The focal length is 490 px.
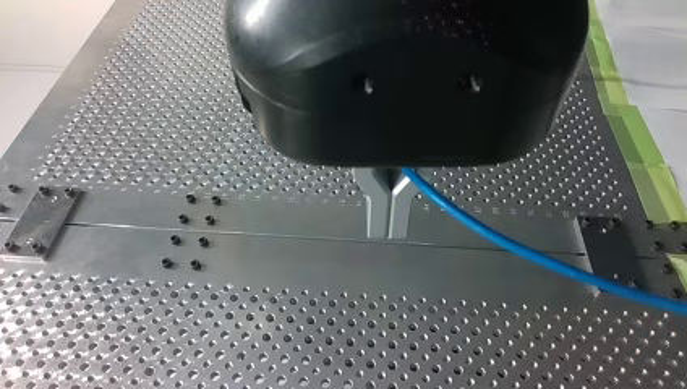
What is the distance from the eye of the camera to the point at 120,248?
532 millimetres

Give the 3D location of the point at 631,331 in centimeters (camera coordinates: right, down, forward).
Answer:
(27.3, 11.8, 47.9)

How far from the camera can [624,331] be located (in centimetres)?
47.9

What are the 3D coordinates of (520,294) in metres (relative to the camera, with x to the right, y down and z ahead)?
(0.175, 0.086, 0.504)

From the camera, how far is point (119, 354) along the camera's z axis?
1.501 feet

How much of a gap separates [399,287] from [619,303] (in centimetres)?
22.1

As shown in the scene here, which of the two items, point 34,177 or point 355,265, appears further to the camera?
point 34,177

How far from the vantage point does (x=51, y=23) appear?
5.452 feet

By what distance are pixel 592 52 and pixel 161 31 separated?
0.69m

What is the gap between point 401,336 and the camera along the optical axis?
472 millimetres

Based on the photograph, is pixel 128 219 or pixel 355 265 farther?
pixel 128 219

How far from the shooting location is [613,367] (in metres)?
0.46

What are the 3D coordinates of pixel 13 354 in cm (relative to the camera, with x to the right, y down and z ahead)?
(-31.0, 13.3, 45.5)

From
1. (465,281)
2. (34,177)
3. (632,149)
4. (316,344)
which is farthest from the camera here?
(632,149)

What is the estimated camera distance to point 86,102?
2.257ft

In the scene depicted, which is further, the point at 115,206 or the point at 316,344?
the point at 115,206

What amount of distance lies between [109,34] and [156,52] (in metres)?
0.10

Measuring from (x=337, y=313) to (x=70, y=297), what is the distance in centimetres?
26.7

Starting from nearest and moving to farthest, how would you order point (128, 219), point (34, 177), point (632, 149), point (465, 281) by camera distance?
point (465, 281) < point (128, 219) < point (34, 177) < point (632, 149)

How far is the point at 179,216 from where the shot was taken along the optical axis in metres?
0.56

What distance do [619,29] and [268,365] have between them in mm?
791

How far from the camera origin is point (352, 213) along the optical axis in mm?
569

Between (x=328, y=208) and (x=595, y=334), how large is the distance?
30.5 cm
